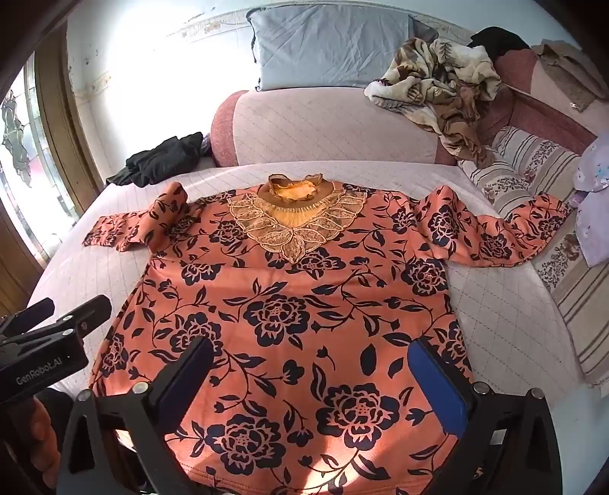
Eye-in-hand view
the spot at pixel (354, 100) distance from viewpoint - 55.5 centimetres
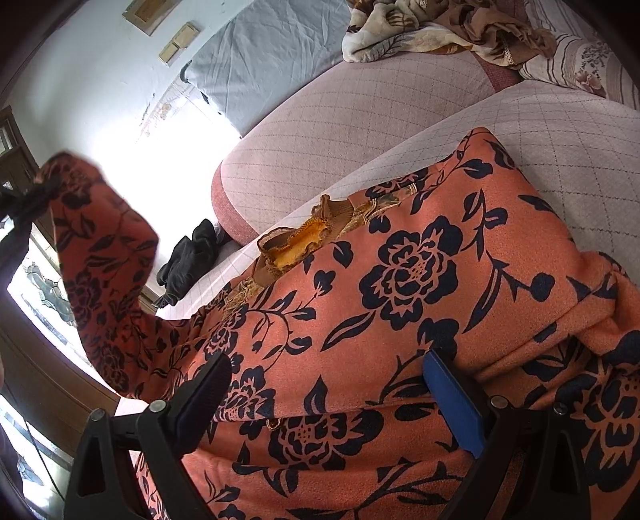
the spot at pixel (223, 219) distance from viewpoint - 56.6 centimetres
